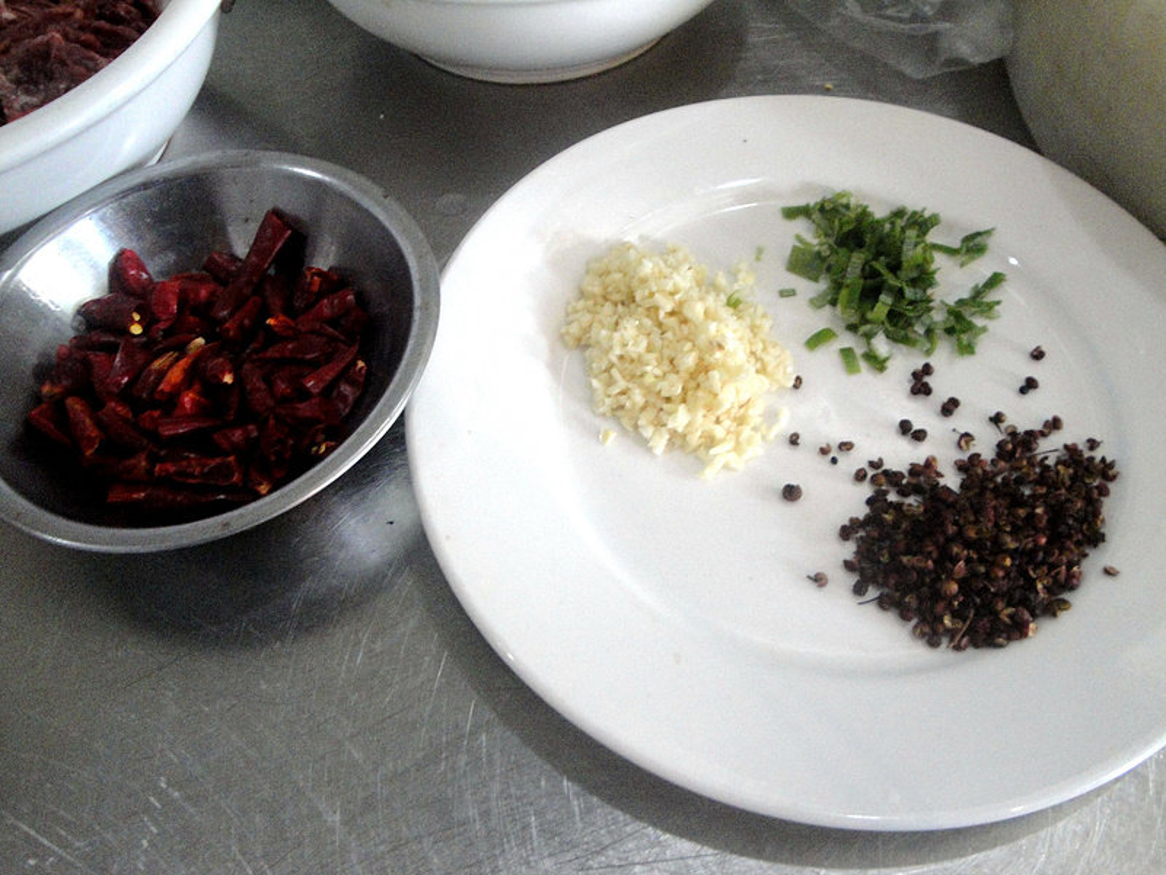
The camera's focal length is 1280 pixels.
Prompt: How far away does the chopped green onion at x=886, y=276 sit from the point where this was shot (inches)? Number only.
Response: 14.6

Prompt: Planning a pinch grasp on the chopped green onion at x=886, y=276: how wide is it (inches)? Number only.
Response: 2.7

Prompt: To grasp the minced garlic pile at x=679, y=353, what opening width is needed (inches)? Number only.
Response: 2.7

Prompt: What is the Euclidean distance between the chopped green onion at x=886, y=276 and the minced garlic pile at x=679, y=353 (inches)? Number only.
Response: 2.7

